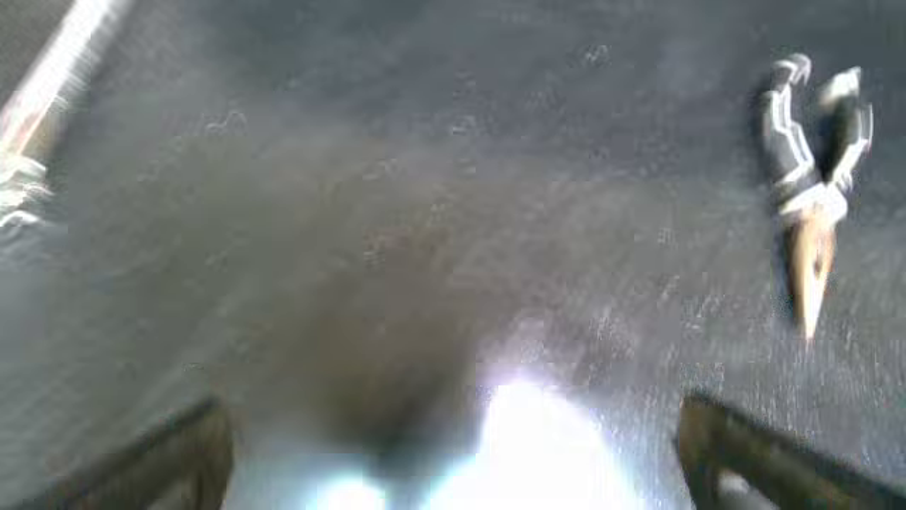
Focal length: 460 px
Input: The gripper needs to line up with the pliers near (807,156); what side-to-side move does that take? Roughly is fine.
Output: Right by 225 mm
Input: would 100 mm of forward travel leave the gripper short of the pliers near (807,156)
Return a boolean.
Output: True
